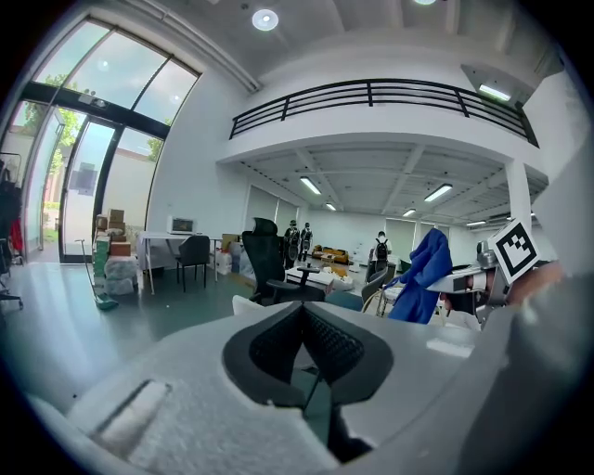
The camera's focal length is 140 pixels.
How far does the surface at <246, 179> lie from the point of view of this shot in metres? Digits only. 3.51
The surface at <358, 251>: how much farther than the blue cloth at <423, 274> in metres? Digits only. 4.79
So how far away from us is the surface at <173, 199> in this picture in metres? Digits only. 2.09
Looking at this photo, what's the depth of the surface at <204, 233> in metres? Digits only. 2.76
